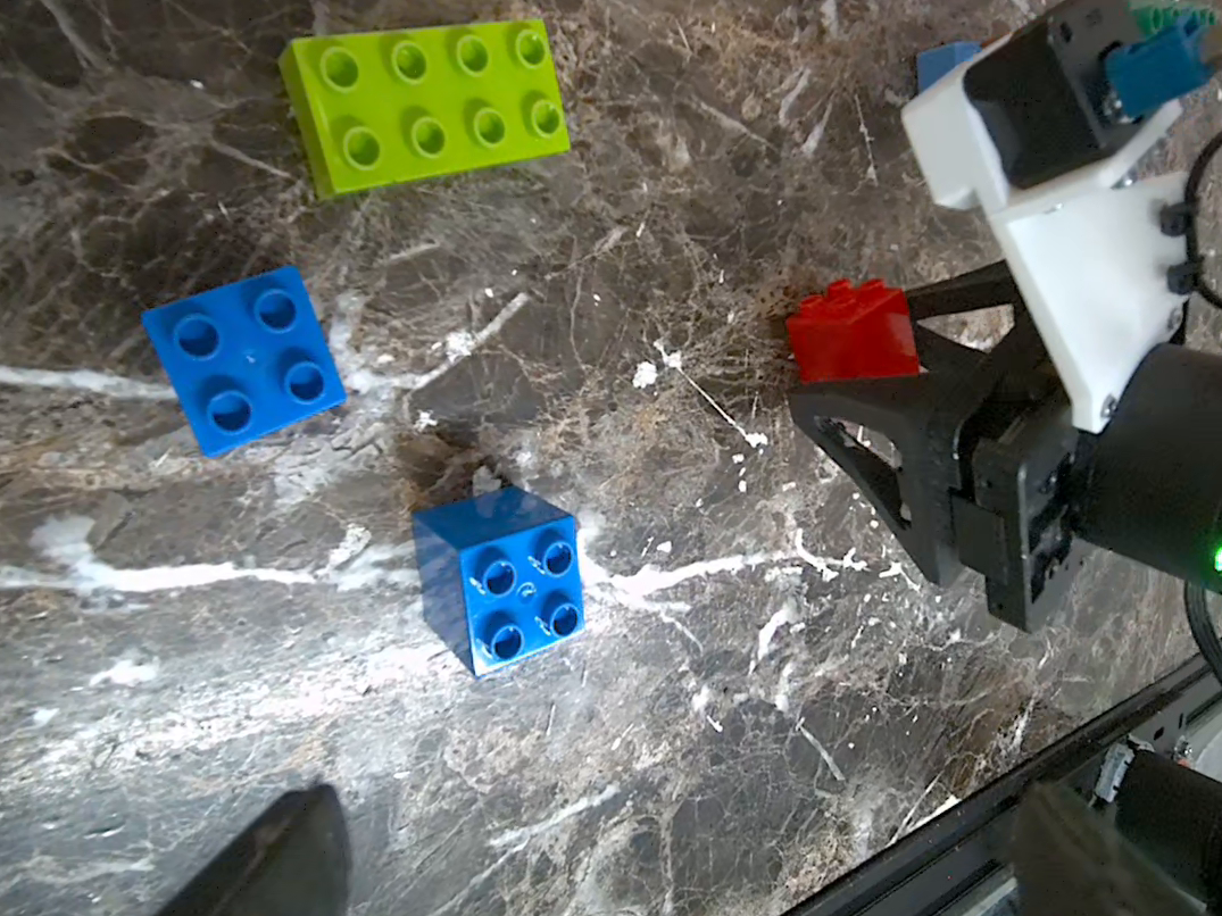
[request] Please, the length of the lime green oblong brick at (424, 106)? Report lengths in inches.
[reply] 2.6 inches.
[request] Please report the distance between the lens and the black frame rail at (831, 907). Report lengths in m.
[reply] 0.340 metres.
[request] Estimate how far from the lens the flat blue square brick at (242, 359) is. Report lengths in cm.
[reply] 16.8 centimetres.
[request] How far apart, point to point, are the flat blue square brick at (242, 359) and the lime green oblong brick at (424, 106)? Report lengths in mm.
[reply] 70 millimetres.
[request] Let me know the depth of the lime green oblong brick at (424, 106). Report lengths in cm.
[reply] 18.5 centimetres.
